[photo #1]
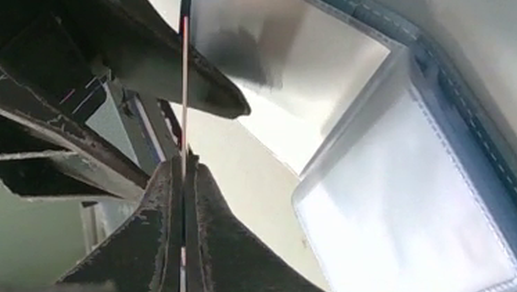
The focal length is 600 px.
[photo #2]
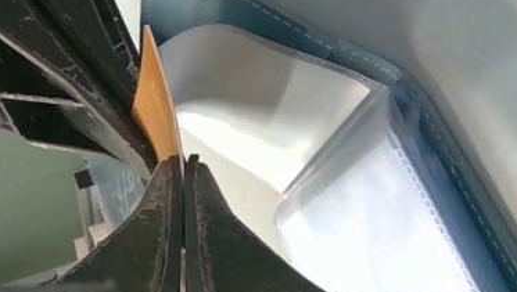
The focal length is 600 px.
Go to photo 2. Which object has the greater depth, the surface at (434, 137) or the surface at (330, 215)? The surface at (330, 215).
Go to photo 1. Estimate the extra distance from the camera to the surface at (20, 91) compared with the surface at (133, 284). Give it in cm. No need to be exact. 12 centimeters.
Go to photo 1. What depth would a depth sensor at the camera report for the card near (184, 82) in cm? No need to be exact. 21 centimeters.
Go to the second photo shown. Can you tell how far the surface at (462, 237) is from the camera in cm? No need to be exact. 14 centimeters.
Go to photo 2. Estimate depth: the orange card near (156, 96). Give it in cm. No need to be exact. 16 centimeters.
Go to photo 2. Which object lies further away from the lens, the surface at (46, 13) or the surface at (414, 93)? The surface at (46, 13).
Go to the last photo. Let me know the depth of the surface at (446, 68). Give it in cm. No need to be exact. 14 centimeters.
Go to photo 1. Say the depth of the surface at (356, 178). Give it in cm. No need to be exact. 19 centimeters.
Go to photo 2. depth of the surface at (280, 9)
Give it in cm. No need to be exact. 19 centimeters.
